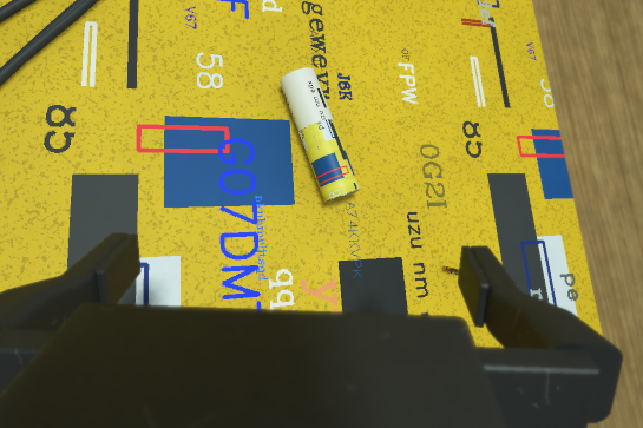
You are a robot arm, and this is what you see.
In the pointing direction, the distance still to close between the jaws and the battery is 110 mm.
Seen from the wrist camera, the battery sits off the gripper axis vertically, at 6 mm up.
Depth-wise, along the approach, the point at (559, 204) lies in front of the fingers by 157 mm.
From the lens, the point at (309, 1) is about 281 mm away.
